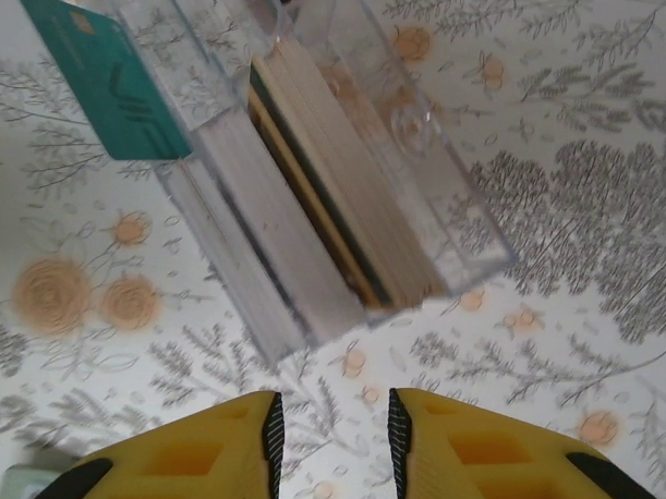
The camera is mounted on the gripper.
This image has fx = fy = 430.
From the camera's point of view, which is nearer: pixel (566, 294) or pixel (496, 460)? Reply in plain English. In the comparison between pixel (566, 294) and pixel (496, 460), the closer to the camera is pixel (496, 460).
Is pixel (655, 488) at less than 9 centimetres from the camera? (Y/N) N.
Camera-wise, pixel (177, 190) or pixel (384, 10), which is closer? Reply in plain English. When pixel (177, 190) and pixel (384, 10) are compared by distance to the camera, the closer is pixel (177, 190).
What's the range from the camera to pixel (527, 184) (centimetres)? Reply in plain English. Seen from the camera, pixel (527, 184) lies at a depth of 21.9 centimetres.
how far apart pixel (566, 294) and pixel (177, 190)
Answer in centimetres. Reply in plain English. The distance from pixel (566, 294) to pixel (177, 190) is 19.4 centimetres.
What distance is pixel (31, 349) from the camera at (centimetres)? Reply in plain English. In this image, the depth of pixel (31, 349) is roughly 22.0 centimetres.
